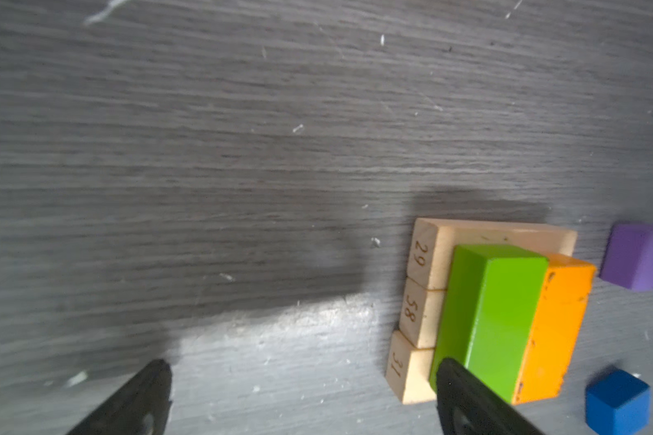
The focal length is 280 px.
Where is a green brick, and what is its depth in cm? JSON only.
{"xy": [497, 277], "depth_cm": 9.7}
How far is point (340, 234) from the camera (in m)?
0.110
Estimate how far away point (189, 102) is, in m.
0.088
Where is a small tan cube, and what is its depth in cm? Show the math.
Pixel: (409, 366)
Endpoints: (408, 341), (412, 403)
Apparent span = sqrt((412 - 408)**2 + (403 - 341)**2) = 62 px
Real span ~ 2.7 cm
Depth = focal length * real span / apparent span = 280 * 2.7 / 62 = 12.2 cm
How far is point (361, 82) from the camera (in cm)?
9.9
